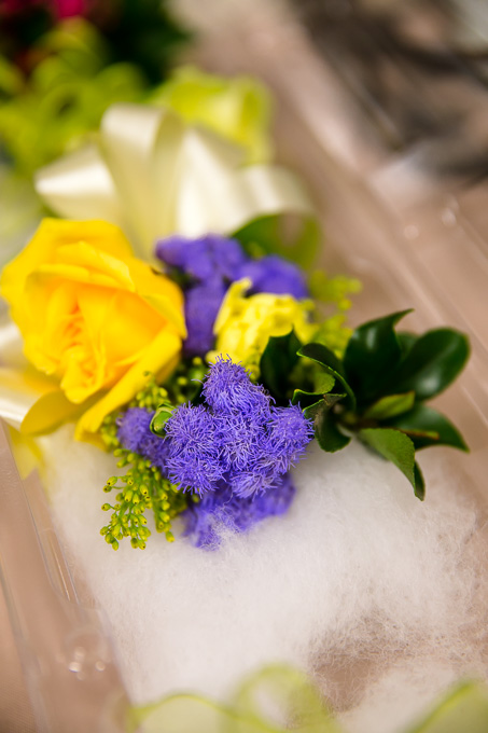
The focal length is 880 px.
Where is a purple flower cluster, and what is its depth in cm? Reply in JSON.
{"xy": [224, 452], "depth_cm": 20.8}
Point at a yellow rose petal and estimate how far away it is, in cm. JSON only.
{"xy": [133, 382], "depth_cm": 22.4}
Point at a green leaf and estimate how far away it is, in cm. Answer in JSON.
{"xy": [373, 356], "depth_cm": 23.5}
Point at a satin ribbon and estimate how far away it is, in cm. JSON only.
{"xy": [165, 179], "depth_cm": 29.5}
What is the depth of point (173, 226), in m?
0.296
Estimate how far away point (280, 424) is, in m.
0.206
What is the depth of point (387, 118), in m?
0.352
